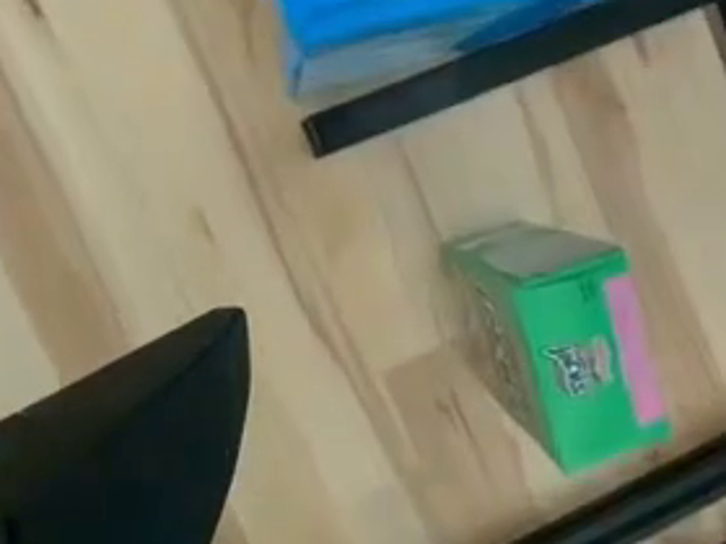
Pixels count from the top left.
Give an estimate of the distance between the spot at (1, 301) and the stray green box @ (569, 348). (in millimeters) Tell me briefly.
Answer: approx 251 mm
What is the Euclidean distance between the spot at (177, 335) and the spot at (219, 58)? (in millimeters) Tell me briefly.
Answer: I'd say 305 mm.
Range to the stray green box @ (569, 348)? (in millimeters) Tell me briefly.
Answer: About 288 mm from the camera.
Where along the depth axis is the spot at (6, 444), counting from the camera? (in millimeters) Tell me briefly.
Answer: 72 mm from the camera.
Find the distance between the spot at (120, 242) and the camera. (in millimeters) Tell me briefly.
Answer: Roughly 388 mm from the viewpoint.
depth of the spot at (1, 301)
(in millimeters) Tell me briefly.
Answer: I'd estimate 386 mm.
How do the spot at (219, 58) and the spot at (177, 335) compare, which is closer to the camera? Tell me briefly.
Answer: Should be the spot at (177, 335).
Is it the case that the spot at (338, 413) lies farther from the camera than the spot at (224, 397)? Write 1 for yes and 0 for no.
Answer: 1
